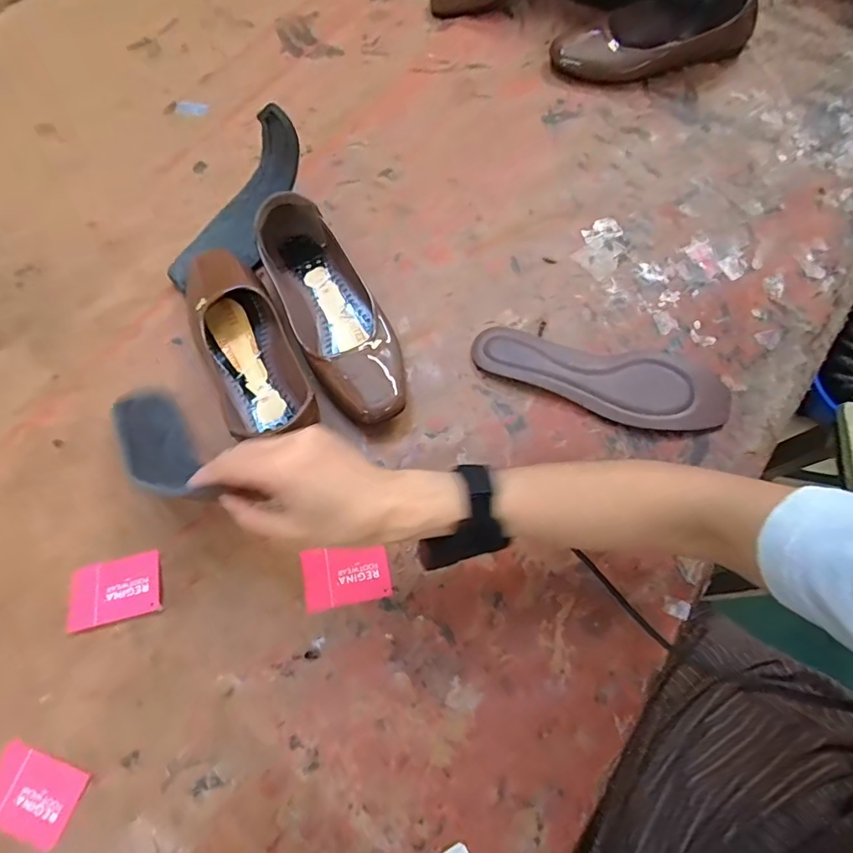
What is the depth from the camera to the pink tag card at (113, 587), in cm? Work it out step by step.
Edges: (67, 603), (161, 581)
Physical span parallel to the image plane ≈ 8.2 cm
Span in the image = √((161 - 67)² + (603 - 581)²) = 97 px
Focal length ≈ 500 px
Depth = focal length × physical span / span in the image = 500 × 8.2 / 97 = 42.3 cm
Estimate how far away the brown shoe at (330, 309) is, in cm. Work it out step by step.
Edges: (275, 195), (387, 421)
Physical span parallel to the image plane ≈ 25.0 cm
Span in the image = √((387 - 275)² + (421 - 195)²) = 252 px
Depth = focal length × physical span / span in the image = 500 × 25.0 / 252 = 49.6 cm
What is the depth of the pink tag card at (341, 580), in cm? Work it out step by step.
Edges: (302, 579), (391, 580)
Physical span parallel to the image plane ≈ 7.8 cm
Span in the image = √((391 - 302)² + (580 - 579)²) = 89 px
Depth = focal length × physical span / span in the image = 500 × 7.8 / 89 = 43.8 cm
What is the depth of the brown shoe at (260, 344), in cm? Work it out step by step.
Edges: (210, 250), (280, 434)
Physical span parallel to the image plane ≈ 19.7 cm
Span in the image = √((280 - 210)² + (434 - 250)²) = 197 px
Depth = focal length × physical span / span in the image = 500 × 19.7 / 197 = 50.0 cm
